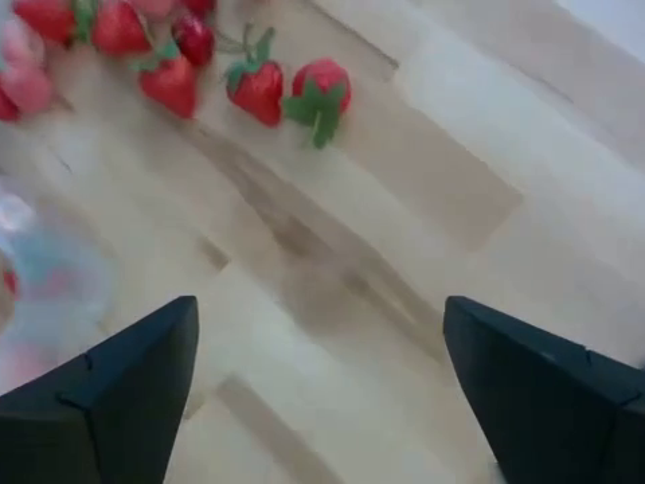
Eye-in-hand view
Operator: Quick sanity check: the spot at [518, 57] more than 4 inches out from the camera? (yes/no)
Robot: yes
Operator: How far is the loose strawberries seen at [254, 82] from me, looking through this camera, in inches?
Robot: 8.8
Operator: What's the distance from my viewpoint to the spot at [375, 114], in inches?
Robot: 9.6
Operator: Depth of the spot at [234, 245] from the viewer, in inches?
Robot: 9.8
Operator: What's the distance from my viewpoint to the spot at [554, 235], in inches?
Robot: 9.0
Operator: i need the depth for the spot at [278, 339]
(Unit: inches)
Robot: 9.5
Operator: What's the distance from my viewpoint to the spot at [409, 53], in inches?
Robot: 9.6
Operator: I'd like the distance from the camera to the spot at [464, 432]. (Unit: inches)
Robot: 9.0
